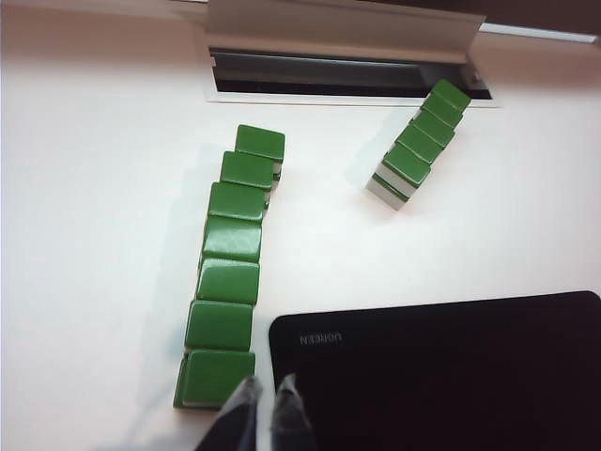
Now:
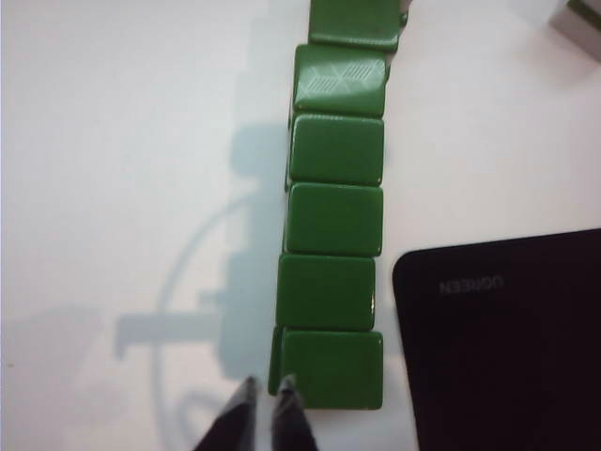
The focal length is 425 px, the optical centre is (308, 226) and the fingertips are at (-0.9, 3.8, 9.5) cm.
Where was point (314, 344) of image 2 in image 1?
[210, 359]
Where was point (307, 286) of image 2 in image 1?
[208, 321]
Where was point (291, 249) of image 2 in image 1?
[199, 298]
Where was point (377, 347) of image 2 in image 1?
[251, 361]
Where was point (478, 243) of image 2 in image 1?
[327, 312]
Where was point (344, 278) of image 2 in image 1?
[232, 317]
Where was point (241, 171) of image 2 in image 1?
[169, 258]
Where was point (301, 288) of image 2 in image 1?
[204, 323]
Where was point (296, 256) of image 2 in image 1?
[202, 303]
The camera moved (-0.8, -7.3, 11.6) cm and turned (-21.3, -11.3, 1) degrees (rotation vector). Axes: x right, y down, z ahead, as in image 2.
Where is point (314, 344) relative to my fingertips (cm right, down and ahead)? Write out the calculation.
Same point in image 1: (210, 359)
Lens distortion: small
Without the rotation = (210, 359) rotated by (21.3, 11.3, -1) degrees = (300, 196)
Parallax in y = 196 - 344 = -148 px
Pixels from centre = 196 - 226 = -30 px
Depth = (focal length × move down - pixels from centre × move ahead) / parallax = (425 × (-7.3) - (-30) × 11.6) / (-148) = (-3102.5 - (-348)) / (-148) = -2754.5 / (-148) = 18.6 cm
Right of the camera = (x - centre x) × depth / focal length = (314 - 308) × 18.6 / 425 = 0.3 cm
Down from the camera = (y - centre y) × depth / focal length = (344 - 226) × 18.6 / 425 = 5.2 cm
From the fingertips = (right, down, depth) - fingertips = (0.3, 5.2, 18.6) - (-0.9, 3.8, 9.5) = (1.2, 1.4, 9.1) cm
Between the fingers? no
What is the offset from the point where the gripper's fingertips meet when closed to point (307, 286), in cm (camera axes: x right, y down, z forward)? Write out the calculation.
Same point in image 1: (208, 321)
Lens distortion: small
Without the rotation = (208, 321) rotated by (21.3, 11.3, -1) degrees = (295, 161)
Parallax in y = 161 - 286 = -125 px
Pixels from centre = 161 - 226 = -65 px
Depth = (focal length × move down - pixels from centre × move ahead) / parallax = (425 × (-7.3) - (-65) × 11.6) / (-125) = (-3102.5 - (-754)) / (-125) = -2348.5 / (-125) = 18.8 cm
Right of the camera = (x - centre x) × depth / focal length = (307 - 308) × 18.8 / 425 = 0.0 cm
Down from the camera = (y - centre y) × depth / focal length = (286 - 226) × 18.8 / 425 = 2.7 cm
From the fingertips = (right, down, depth) - fingertips = (0.0, 2.7, 18.8) - (-0.9, 3.8, 9.5) = (0.9, -1.1, 9.3) cm
Between the fingers? no
